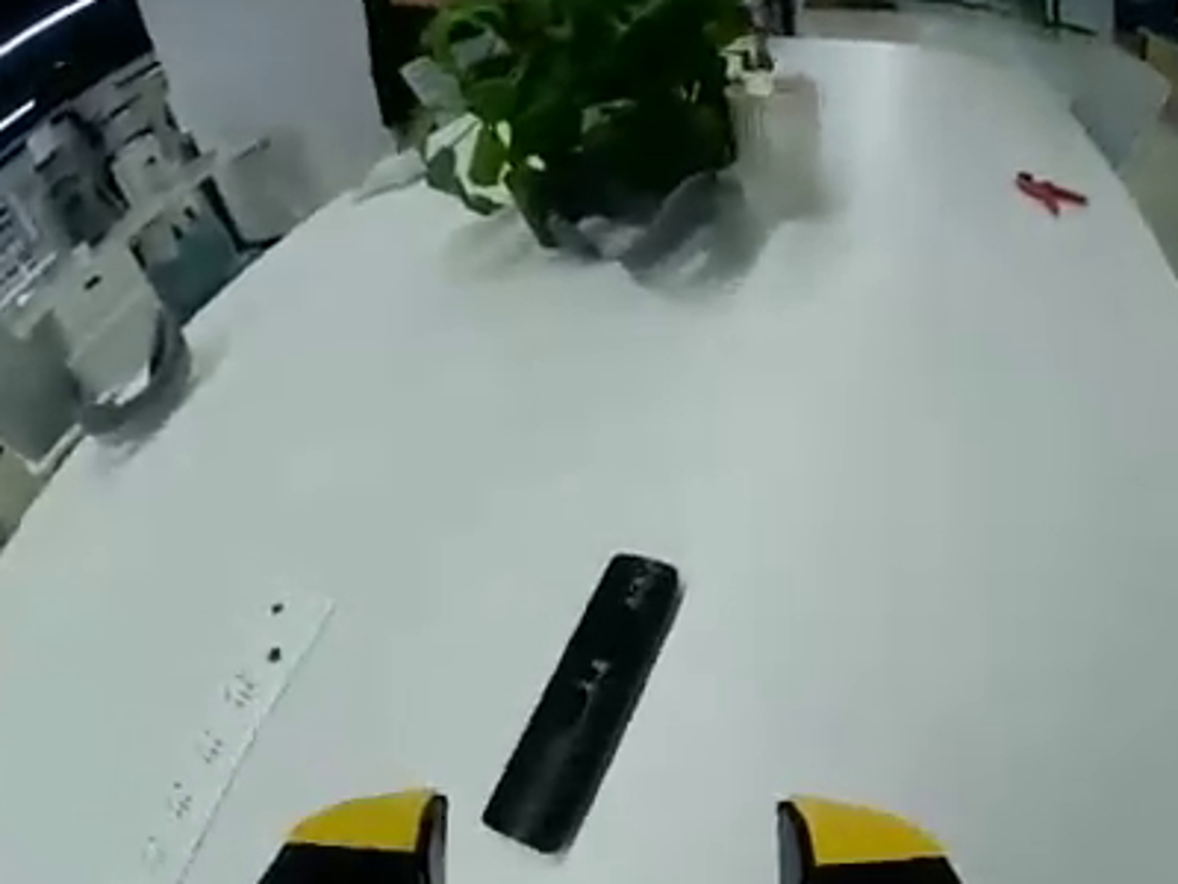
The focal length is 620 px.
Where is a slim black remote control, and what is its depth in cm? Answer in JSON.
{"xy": [587, 699], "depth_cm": 27.6}
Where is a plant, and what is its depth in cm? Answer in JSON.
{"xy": [602, 86], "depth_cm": 44.7}
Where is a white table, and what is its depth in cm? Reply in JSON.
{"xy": [882, 472], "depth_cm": 33.5}
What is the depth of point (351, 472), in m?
0.425
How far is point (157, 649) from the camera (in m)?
0.353
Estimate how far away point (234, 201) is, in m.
2.479
